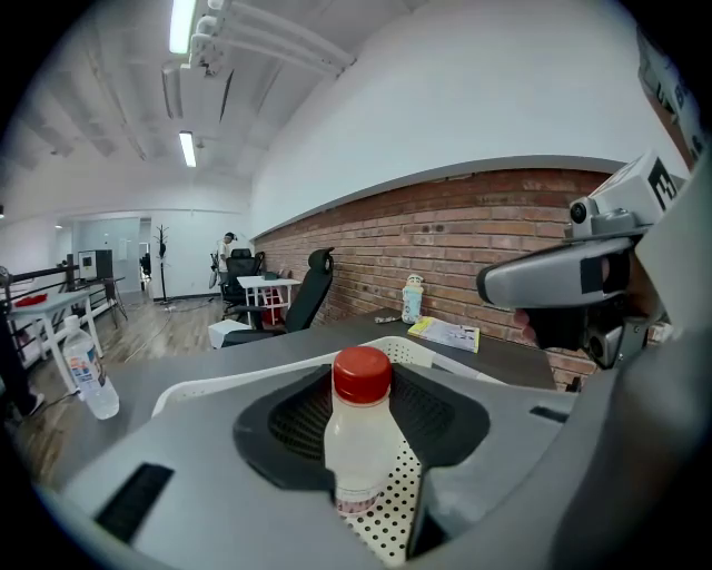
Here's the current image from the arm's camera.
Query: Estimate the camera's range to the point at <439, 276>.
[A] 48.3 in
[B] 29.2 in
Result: [B] 29.2 in
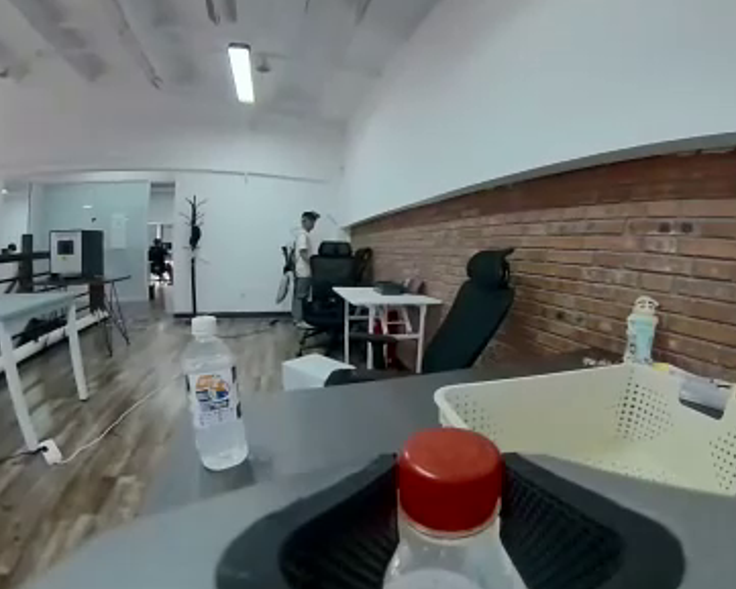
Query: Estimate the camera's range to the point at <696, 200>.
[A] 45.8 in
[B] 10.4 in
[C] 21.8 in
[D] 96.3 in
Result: [C] 21.8 in
